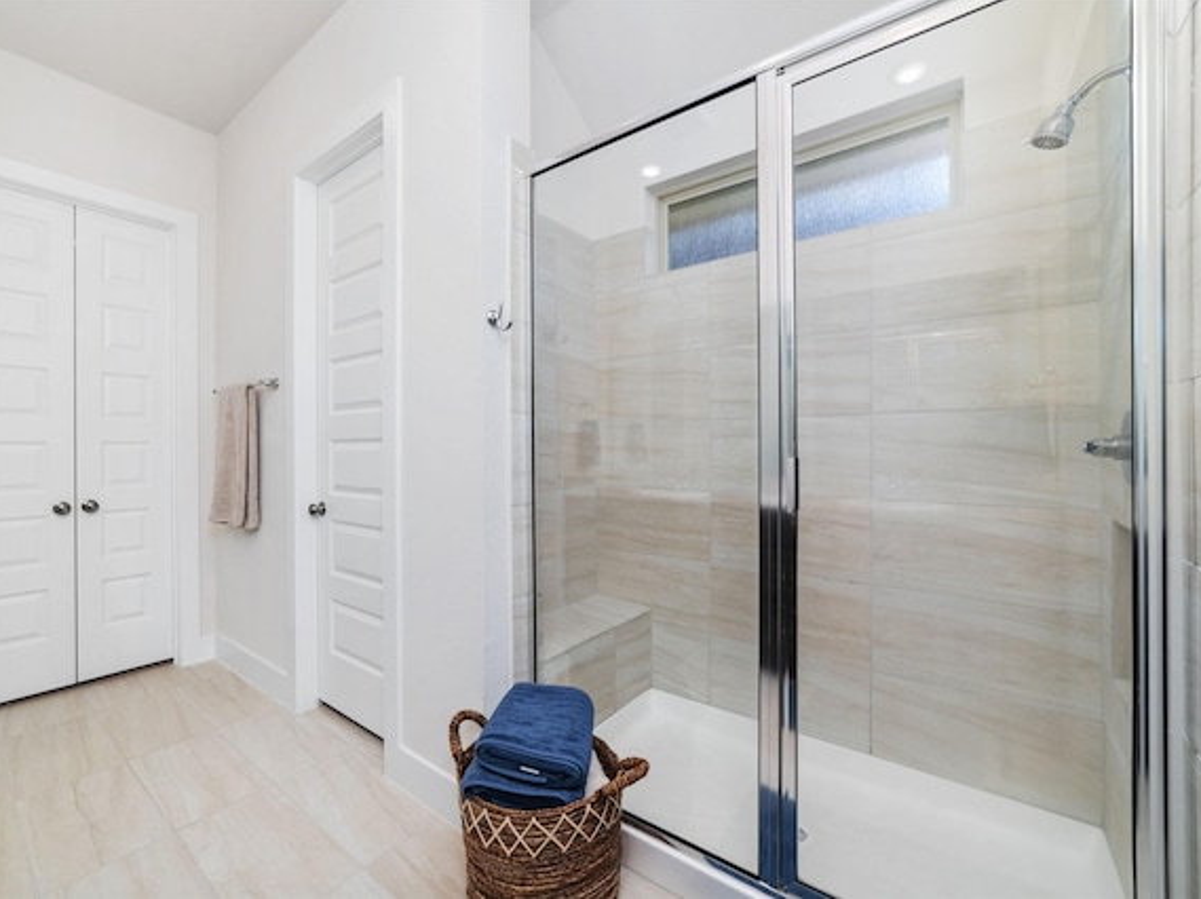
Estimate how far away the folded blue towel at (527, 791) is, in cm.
119.0
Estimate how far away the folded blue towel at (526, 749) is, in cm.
123.0
